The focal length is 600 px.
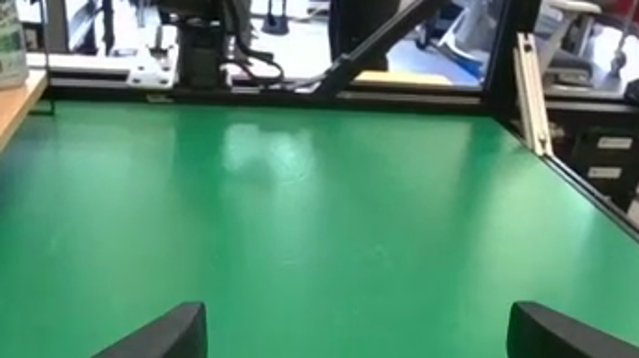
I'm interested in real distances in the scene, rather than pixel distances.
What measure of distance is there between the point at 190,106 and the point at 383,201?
278 mm

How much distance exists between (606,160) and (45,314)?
0.699m

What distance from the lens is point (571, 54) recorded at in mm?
3130

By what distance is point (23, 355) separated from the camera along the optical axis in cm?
31.1

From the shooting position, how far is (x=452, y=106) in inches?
29.36

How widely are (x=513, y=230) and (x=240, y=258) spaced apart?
22.9 cm

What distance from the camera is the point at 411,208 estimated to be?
512mm

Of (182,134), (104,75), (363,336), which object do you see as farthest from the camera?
(104,75)

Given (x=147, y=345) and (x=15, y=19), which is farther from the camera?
(x=15, y=19)

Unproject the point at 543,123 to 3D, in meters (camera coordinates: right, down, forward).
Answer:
(0.248, -0.061, 0.680)

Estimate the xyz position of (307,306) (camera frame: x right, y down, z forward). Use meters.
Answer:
(-0.008, 0.081, 0.376)

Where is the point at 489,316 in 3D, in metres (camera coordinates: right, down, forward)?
(0.110, 0.089, 0.385)

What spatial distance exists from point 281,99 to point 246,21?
9.5cm

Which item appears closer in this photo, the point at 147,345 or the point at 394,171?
the point at 147,345

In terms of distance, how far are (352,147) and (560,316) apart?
1.743 feet

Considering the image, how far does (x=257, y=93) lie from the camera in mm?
700

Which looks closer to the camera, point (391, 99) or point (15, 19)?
point (15, 19)

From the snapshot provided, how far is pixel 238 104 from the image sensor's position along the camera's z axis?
700 mm

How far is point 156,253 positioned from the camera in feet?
1.356

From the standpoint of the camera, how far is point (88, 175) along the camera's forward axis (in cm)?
50.8

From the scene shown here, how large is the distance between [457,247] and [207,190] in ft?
0.688

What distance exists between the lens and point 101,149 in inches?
21.93

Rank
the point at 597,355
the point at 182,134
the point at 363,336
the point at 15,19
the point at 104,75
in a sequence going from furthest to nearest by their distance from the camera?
the point at 104,75 > the point at 182,134 > the point at 15,19 > the point at 363,336 > the point at 597,355
